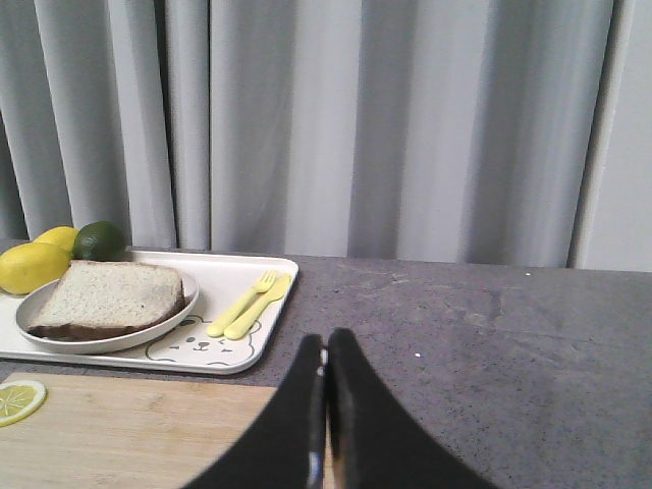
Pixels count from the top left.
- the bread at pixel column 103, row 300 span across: 14.1 cm
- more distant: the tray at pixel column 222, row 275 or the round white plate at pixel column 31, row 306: the tray
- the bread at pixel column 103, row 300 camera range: 54.7 cm
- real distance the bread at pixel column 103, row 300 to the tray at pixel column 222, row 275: 18.6 cm
